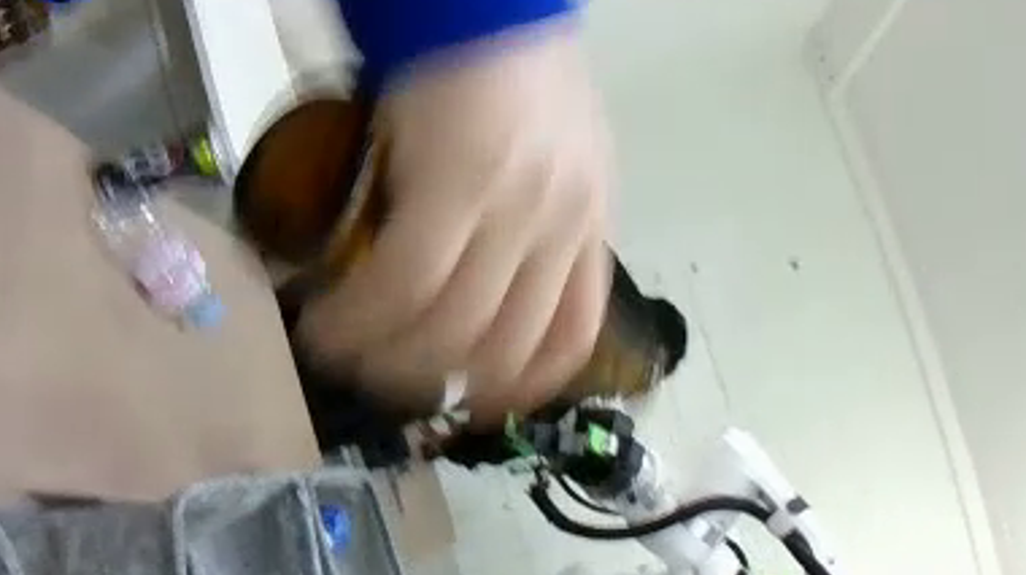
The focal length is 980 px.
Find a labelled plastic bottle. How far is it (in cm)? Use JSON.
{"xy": [160, 260], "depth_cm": 79.9}
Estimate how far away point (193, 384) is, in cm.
88.5
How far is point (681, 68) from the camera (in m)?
3.528
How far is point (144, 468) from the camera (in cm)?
72.5
